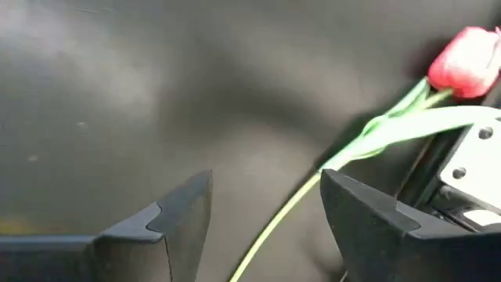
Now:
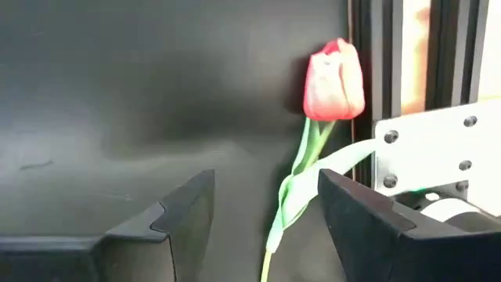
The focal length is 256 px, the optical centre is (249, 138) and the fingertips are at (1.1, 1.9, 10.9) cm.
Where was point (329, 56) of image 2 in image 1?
[488, 33]
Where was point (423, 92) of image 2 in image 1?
out of view
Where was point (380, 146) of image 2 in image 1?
[472, 137]
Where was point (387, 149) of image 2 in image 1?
[473, 144]
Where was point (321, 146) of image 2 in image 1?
[422, 108]
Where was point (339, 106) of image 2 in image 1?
[470, 76]
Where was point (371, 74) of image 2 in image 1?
out of view
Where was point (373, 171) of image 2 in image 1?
[447, 158]
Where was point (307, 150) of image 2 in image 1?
[406, 107]
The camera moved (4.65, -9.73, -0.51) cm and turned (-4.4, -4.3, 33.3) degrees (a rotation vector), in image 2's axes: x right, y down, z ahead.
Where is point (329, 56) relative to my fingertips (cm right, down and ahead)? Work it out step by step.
Same point in image 1: (488, 33)
Lens distortion: small
Corrected for the turn = (488, 33) rotated by (4.4, 4.3, -33.3) degrees = (422, -134)
Disparity in y = -134 - 56 = -190 px
Pixels from centre = -134 - 138 = -272 px
Depth = (focal length · move down - pixels from centre · move ahead) / disparity = (256 · (-9.73) - (-272) · (-0.51)) / (-190) = (-2490.88 - 138.72) / (-190) = -2629.6 / (-190) = 13.8 cm
Right of the camera = (x - centre x) · depth / focal length = (329 - 249) · 13.8 / 256 = 4.3 cm
Down from the camera = (y - centre y) · depth / focal length = (56 - 138) · 13.8 / 256 = -4.4 cm
Offset = (right, down, depth) - fingertips = (4.3, -4.4, 13.8) - (1.1, 1.9, 10.9) = (3.2, -6.3, 2.9) cm
Between the fingers? no
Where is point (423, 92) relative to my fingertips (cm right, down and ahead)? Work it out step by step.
Same point in image 1: out of view, so can't triangulate
Depth ≈ 15.6 cm
Right of the camera ≈ 10.8 cm
Down from the camera ≈ -2.8 cm
Offset = (right, down, depth) - fingertips = (10.8, -2.8, 15.6) - (1.1, 1.9, 10.9) = (9.7, -4.7, 4.7) cm
Between the fingers? no
